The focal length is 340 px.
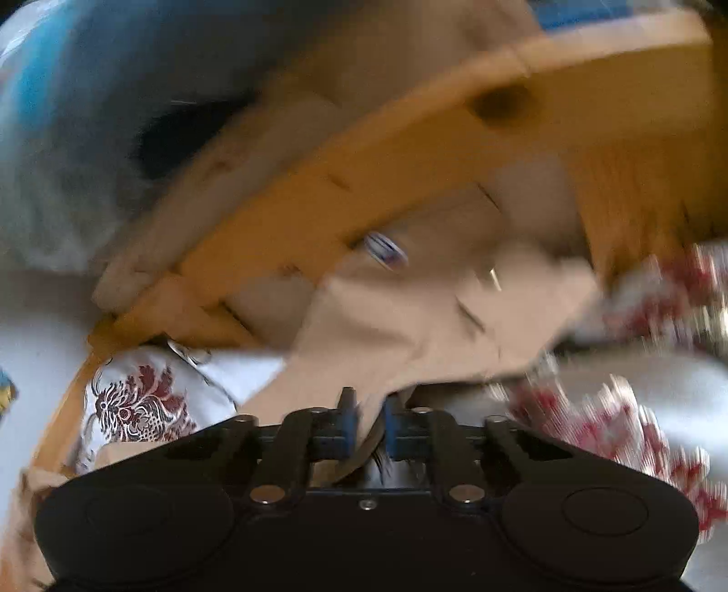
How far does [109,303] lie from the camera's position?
1.575ft

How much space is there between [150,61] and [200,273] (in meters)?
0.221

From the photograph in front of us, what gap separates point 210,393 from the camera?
13.47 inches

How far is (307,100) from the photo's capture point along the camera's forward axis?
17.7cm

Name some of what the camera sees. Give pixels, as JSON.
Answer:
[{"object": "wooden rail", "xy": [410, 160]}, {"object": "tan sleeve fabric", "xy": [437, 319]}]

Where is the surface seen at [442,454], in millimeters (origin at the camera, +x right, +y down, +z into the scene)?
(17, 32, 72)

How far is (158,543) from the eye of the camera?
37mm

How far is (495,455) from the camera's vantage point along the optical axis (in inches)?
2.94

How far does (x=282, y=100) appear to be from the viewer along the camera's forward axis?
0.179 m

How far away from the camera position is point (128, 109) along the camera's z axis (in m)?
0.145

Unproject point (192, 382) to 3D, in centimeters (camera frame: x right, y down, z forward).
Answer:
(-20.4, 7.8, 35.2)

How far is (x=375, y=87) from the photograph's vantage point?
164mm

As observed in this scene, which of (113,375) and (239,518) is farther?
(113,375)

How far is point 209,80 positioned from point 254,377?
262 millimetres

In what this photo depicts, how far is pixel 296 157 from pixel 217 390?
0.851ft

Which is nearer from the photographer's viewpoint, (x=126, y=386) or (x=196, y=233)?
(x=196, y=233)

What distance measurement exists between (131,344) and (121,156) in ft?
1.186
